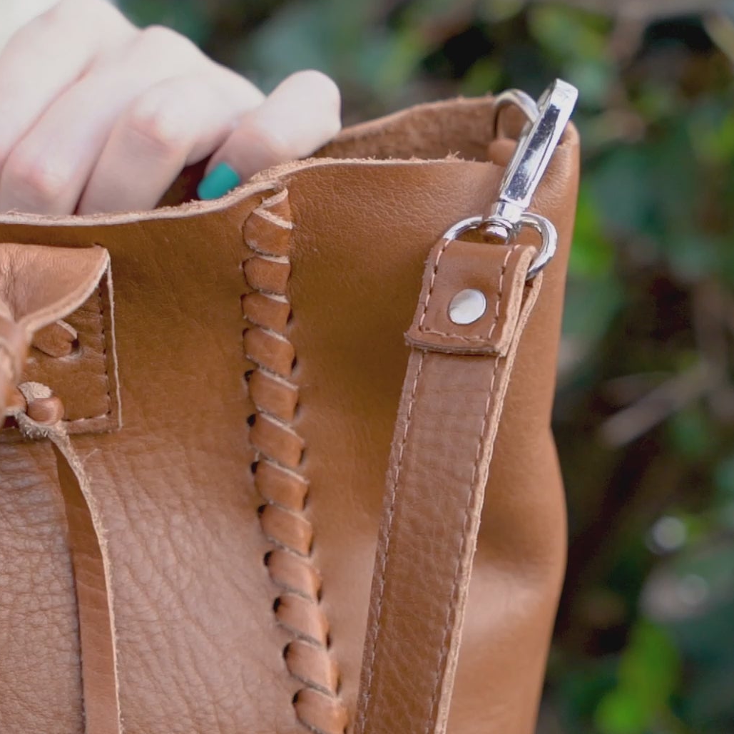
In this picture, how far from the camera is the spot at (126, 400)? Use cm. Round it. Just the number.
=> 32
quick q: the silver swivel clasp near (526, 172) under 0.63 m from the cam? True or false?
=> True
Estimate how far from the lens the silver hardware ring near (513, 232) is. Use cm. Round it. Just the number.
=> 32
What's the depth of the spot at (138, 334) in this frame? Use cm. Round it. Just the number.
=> 32
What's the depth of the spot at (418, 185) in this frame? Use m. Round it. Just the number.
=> 0.32
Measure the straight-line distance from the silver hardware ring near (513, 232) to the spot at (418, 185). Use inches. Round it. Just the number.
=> 1
